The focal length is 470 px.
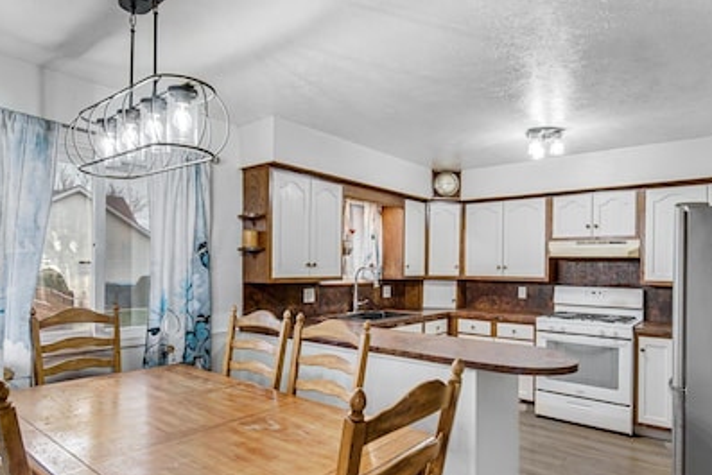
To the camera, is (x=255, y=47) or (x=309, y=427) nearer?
(x=309, y=427)

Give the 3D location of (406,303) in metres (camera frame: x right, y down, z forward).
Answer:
(0.55, 0.75, 5.19)

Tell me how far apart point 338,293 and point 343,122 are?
1.59 meters

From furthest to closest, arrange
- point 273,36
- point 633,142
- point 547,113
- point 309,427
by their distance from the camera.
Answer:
point 633,142
point 547,113
point 273,36
point 309,427

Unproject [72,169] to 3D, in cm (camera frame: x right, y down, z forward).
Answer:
(-172, -40, 288)

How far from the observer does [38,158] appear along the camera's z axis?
2.57m

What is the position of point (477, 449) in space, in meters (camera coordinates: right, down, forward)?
(0.60, 1.05, 2.27)

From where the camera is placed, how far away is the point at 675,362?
2716mm

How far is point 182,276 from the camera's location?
3.11 m

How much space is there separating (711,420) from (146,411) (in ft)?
9.53

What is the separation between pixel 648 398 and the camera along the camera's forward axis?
370 centimetres

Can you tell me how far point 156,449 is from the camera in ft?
4.77

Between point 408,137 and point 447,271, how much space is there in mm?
1787

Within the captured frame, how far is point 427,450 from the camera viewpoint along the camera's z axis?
1.08m

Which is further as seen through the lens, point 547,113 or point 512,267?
point 512,267

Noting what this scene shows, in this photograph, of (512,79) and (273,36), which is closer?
(273,36)

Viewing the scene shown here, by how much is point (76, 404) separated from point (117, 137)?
3.65 feet

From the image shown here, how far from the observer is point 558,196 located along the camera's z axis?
4616 mm

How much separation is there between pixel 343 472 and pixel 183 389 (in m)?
1.51

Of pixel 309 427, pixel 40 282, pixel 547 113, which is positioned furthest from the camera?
pixel 547 113

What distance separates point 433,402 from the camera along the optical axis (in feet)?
3.44

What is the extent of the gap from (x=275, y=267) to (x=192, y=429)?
1.93m

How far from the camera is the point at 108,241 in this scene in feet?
9.94
